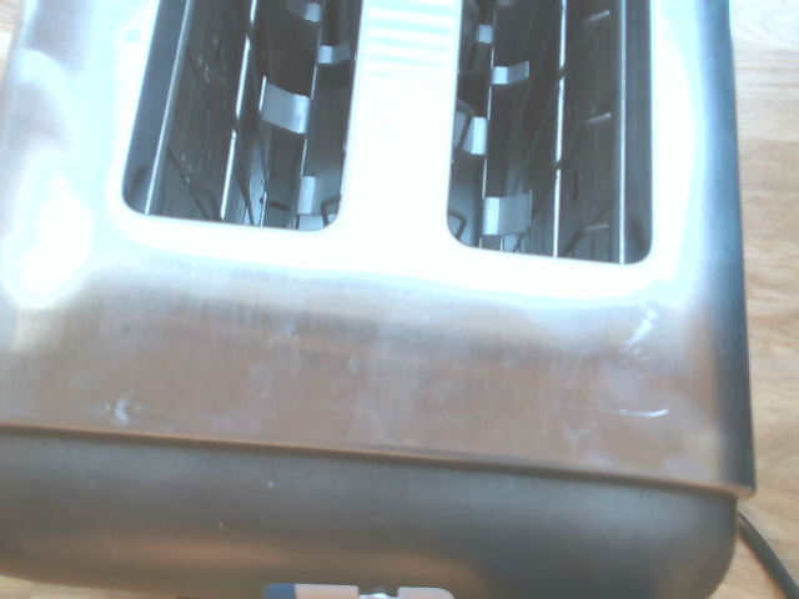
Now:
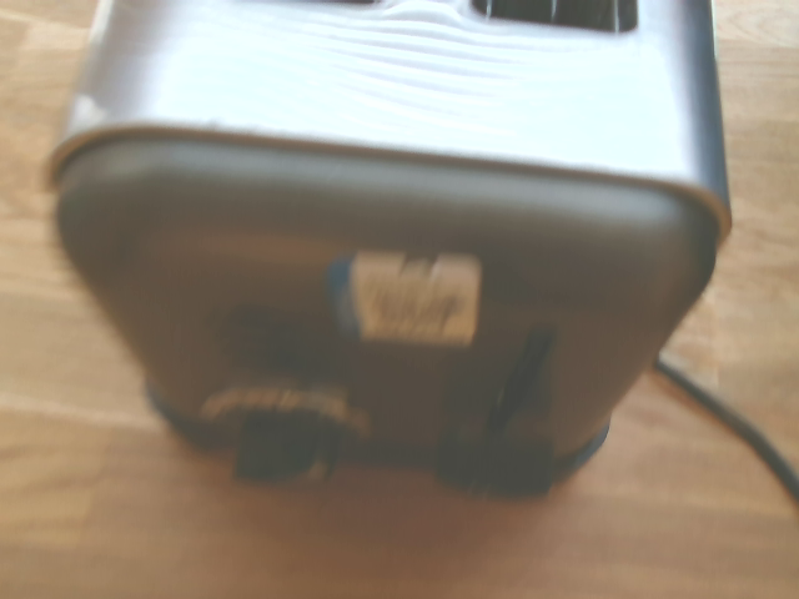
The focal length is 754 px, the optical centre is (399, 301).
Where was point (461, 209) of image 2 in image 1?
[434, 525]
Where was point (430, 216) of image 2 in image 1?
[395, 536]
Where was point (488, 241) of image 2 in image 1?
[468, 562]
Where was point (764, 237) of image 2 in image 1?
[757, 282]
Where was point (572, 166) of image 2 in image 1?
[571, 468]
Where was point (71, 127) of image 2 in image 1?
out of view
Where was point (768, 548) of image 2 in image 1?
out of view
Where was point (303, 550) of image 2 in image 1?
out of view
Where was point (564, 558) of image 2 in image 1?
out of view
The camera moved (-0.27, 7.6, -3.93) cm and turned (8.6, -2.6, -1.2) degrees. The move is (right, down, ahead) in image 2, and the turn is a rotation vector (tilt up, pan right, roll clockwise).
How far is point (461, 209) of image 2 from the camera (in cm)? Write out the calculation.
Match in image 1: (434, 525)
Lens distortion: small
With the camera's turn undone = (434, 525) rotated by (-8.6, 2.6, 1.2) degrees = (465, 657)
Disparity in y = 657 - 209 = 448 px
Pixels from centre = 657 - 301 = 356 px
Depth = (focal length × move down - pixels from centre × move ahead) / disparity = (754 × 7.6 - 356 × (-3.93)) / 448 = (5730.4 - (-1399.08)) / 448 = 7129.48 / 448 = 15.9 cm
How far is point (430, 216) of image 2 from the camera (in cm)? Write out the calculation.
Match in image 1: (395, 536)
Lens distortion: small
With the camera's turn undone = (395, 536) rotated by (-8.6, 2.6, 1.2) degrees = (424, 668)
Disparity in y = 668 - 216 = 452 px
Pixels from centre = 668 - 301 = 367 px
Depth = (focal length × move down - pixels from centre × move ahead) / disparity = (754 × 7.6 - 367 × (-3.93)) / 452 = (5730.4 - (-1442.31)) / 452 = 7172.71 / 452 = 15.9 cm
